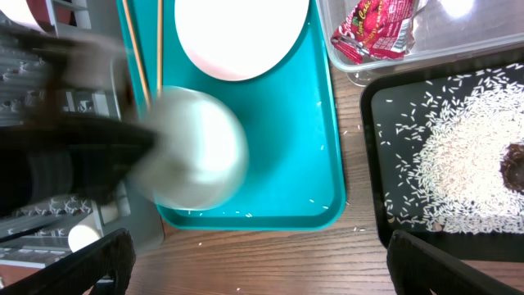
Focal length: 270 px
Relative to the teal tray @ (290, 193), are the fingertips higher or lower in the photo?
Lower
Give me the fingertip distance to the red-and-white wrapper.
0.195 m
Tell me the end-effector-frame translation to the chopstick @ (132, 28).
Left 0.199 m; up 0.068 m; forward 0.373 m
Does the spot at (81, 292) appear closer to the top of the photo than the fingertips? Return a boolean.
False
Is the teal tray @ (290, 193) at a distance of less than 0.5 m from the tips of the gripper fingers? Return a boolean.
True
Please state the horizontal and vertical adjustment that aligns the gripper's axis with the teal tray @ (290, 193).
Right 0.039 m; down 0.132 m
